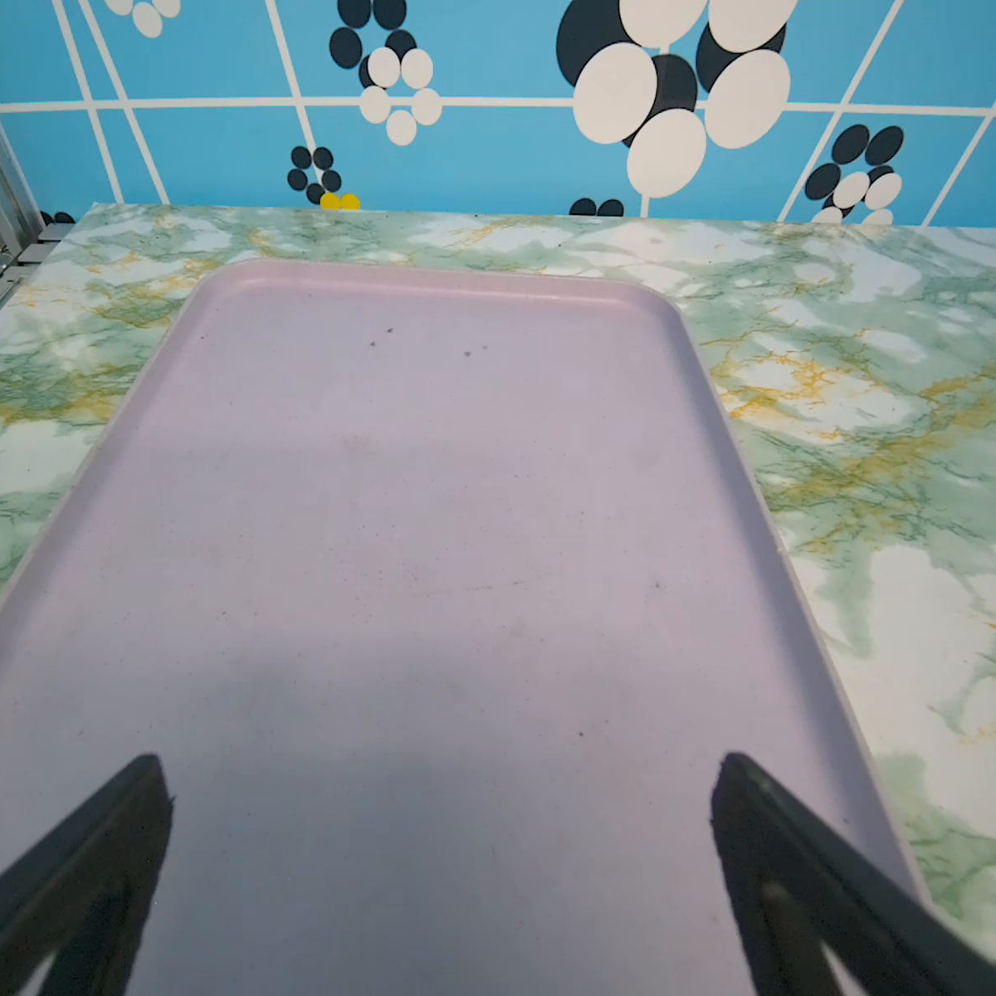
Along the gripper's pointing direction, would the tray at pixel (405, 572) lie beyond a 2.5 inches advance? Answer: Yep
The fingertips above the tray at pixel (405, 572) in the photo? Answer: Nope
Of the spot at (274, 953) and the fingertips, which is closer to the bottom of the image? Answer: The spot at (274, 953)
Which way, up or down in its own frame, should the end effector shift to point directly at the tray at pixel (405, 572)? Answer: Down
